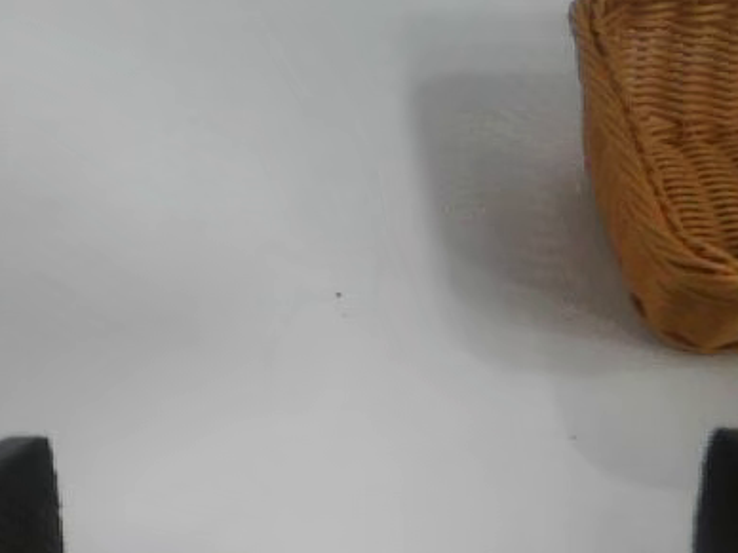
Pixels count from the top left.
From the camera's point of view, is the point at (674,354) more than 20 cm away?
yes
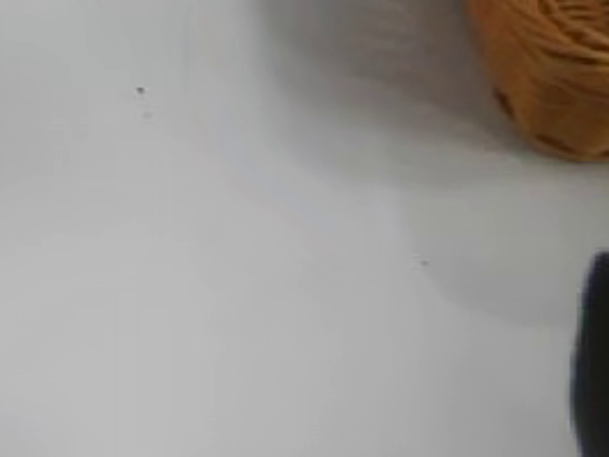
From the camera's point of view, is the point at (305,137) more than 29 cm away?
yes
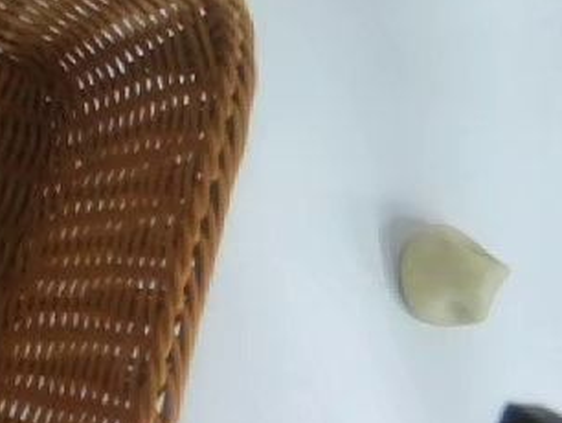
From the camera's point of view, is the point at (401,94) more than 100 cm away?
no
